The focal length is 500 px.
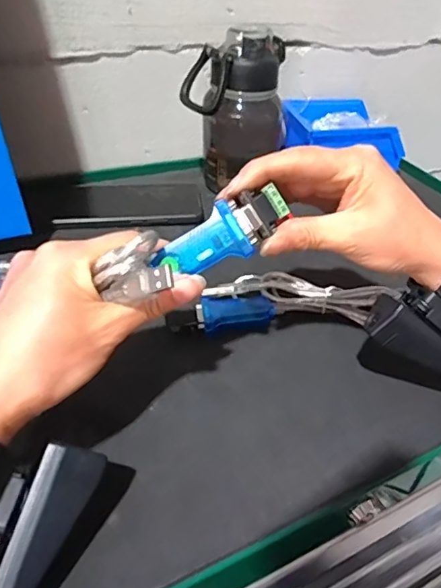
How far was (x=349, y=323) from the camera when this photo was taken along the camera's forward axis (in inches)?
16.29

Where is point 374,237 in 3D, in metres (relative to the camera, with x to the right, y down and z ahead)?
(0.094, -0.034, 0.293)

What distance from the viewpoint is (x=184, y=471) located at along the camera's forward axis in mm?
302

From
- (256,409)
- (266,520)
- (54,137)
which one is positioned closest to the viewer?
(266,520)

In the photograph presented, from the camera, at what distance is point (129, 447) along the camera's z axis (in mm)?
318

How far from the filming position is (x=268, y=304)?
0.411m

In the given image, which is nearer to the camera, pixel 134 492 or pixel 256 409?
pixel 134 492

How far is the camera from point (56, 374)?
24.4 centimetres

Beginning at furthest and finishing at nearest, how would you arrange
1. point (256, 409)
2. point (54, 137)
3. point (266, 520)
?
point (54, 137), point (256, 409), point (266, 520)

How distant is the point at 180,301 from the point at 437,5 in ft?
2.136

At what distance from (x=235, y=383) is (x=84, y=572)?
0.486 feet

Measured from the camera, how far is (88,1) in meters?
0.517

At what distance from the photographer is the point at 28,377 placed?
0.774 ft

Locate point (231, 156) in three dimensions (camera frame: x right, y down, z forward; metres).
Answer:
(0.014, -0.152, 0.561)

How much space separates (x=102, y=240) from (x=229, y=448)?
149 millimetres

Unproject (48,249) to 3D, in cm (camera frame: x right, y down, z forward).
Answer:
(-8.5, -2.2, 26.3)

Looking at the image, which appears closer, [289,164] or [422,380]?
[289,164]

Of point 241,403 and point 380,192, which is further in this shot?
point 241,403

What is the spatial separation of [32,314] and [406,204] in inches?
8.56

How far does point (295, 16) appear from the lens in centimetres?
60.3

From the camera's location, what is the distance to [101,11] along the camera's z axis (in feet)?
1.723

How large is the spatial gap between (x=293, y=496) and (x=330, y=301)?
0.570ft

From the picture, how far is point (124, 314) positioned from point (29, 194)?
0.357 metres
